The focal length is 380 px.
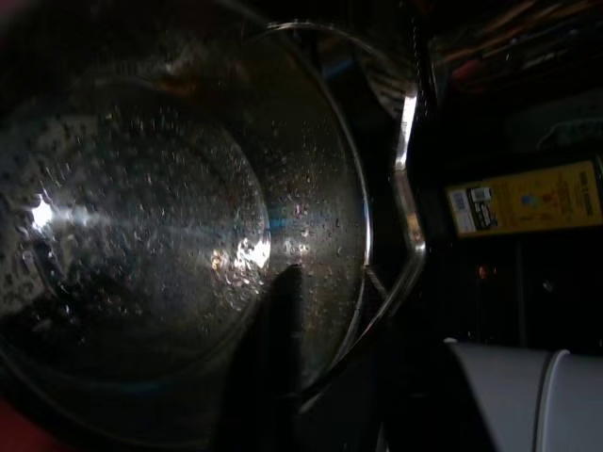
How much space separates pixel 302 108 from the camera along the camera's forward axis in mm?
171

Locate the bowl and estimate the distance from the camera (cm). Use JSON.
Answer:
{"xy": [142, 236], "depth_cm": 15.3}

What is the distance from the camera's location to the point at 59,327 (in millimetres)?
122

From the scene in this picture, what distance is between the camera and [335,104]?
17.0 cm

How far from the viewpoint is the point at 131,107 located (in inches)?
5.91

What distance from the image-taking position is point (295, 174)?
0.183 meters

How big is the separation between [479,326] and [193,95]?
1.394 ft

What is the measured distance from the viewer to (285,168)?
0.602 feet

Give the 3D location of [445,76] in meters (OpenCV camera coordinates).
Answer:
(0.124, -0.121, 0.327)

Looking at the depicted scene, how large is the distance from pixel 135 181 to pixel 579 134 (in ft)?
1.100

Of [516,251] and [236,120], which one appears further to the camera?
[516,251]

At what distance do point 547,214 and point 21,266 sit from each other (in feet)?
1.355

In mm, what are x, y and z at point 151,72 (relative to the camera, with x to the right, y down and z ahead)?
(-59, -58, 151)

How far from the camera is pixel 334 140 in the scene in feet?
0.573

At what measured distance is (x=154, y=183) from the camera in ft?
0.516

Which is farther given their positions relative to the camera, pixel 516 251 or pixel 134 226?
pixel 516 251

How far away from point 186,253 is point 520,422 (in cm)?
23.4

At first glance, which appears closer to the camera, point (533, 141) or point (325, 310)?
point (325, 310)
